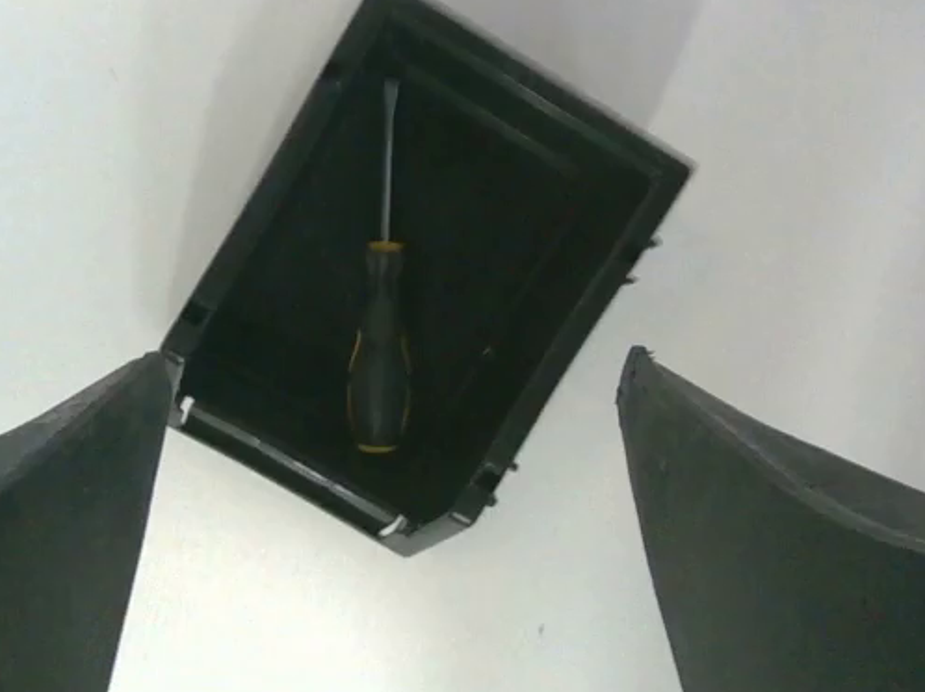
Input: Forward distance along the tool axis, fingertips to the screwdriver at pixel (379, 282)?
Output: 11.9 centimeters
